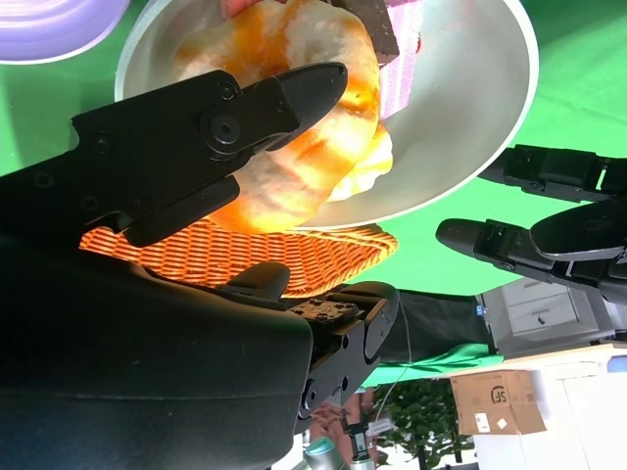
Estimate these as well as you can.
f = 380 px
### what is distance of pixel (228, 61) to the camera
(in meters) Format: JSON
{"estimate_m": 0.14}

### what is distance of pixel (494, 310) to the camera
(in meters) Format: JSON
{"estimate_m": 1.99}

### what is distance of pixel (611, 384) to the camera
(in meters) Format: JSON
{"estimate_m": 1.84}

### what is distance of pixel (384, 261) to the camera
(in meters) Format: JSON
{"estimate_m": 0.60}

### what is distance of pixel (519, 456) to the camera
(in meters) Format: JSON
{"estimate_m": 2.05}

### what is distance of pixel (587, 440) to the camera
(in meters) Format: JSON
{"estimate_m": 1.86}

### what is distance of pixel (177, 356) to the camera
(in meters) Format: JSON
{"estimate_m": 0.06}

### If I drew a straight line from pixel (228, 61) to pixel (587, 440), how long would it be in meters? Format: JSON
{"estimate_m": 2.45}

